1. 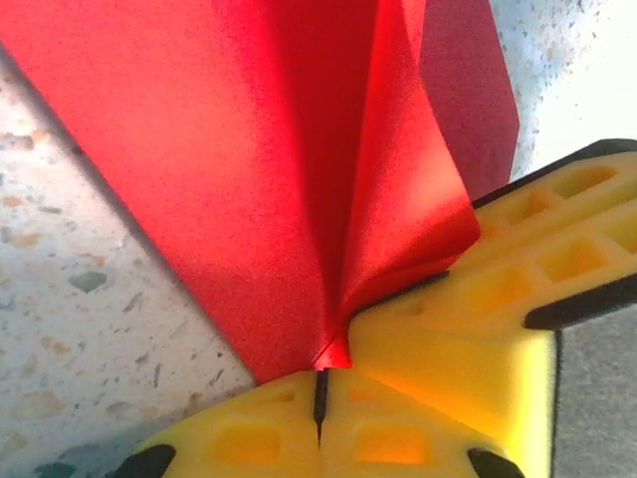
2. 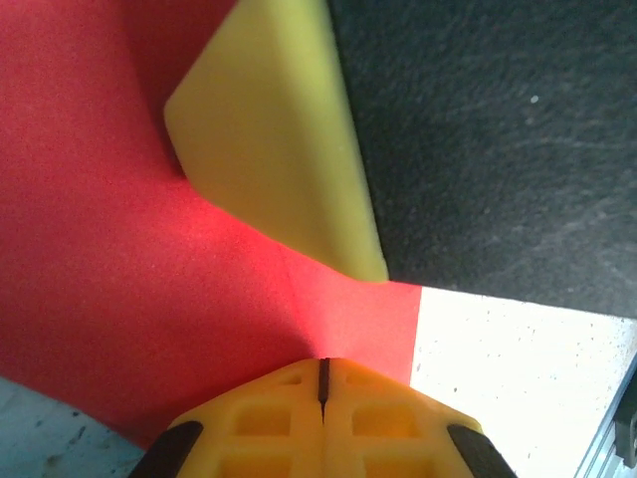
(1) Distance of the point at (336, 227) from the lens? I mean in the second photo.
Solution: 0.044 m
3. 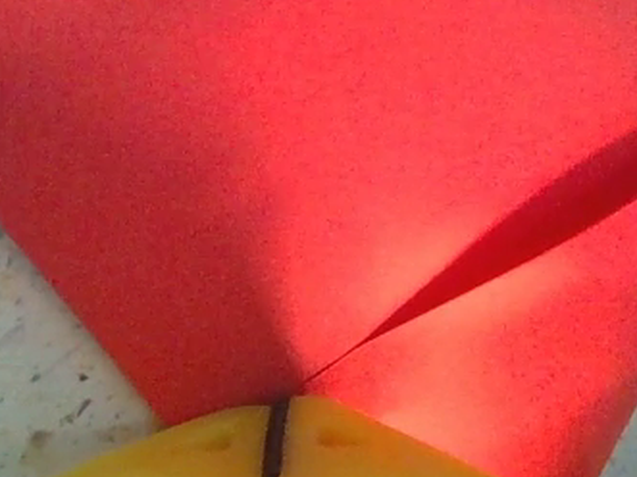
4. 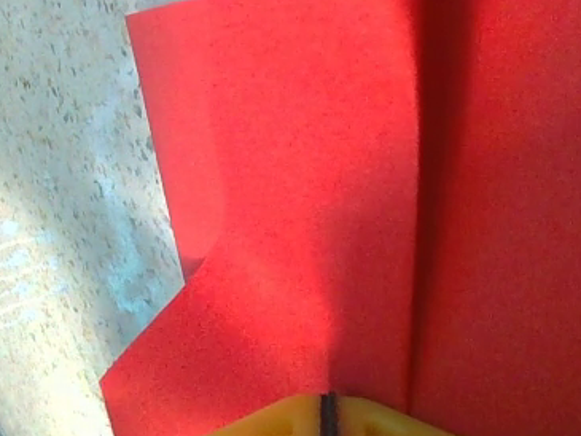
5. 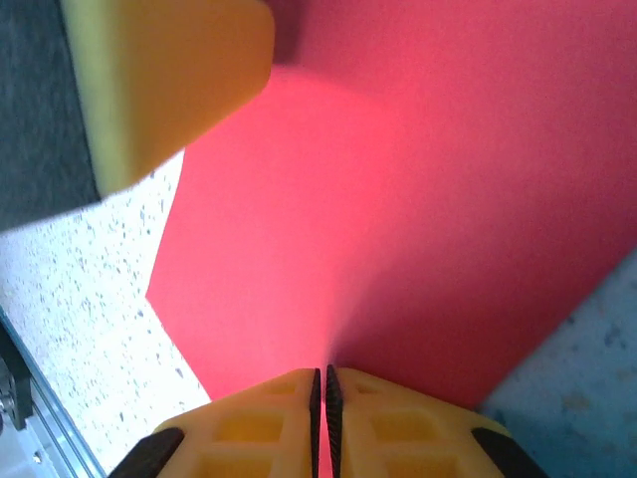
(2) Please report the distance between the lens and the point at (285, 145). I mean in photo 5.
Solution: 0.089 m
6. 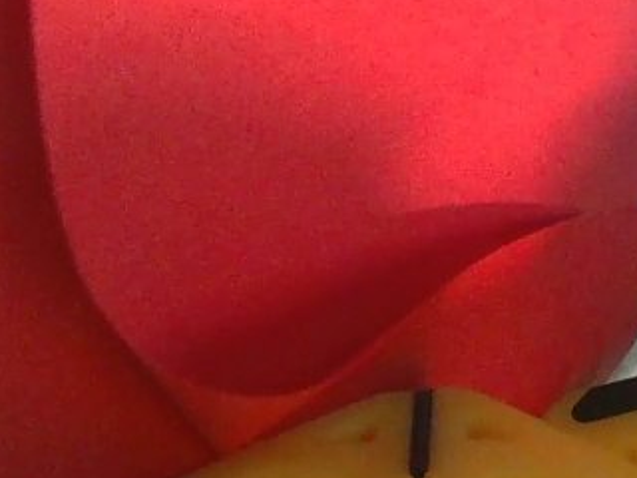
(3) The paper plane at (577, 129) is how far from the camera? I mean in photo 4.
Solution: 0.052 m
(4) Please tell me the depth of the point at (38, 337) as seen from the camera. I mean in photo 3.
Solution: 0.074 m
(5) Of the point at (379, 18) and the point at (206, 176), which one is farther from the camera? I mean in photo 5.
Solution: the point at (206, 176)
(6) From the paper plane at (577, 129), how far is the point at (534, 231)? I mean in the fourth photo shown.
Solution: 0.011 m
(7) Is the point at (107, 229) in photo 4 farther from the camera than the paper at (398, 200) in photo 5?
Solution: yes
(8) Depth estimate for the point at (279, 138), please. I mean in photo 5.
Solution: 0.090 m
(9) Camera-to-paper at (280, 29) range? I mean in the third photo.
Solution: 0.073 m
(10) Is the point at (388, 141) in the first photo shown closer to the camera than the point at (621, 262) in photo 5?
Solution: no
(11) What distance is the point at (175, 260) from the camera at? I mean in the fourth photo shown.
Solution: 0.131 m
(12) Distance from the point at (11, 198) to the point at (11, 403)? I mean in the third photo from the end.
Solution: 0.228 m
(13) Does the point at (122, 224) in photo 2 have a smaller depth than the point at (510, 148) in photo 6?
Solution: yes
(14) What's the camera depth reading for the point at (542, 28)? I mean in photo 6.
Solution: 0.083 m
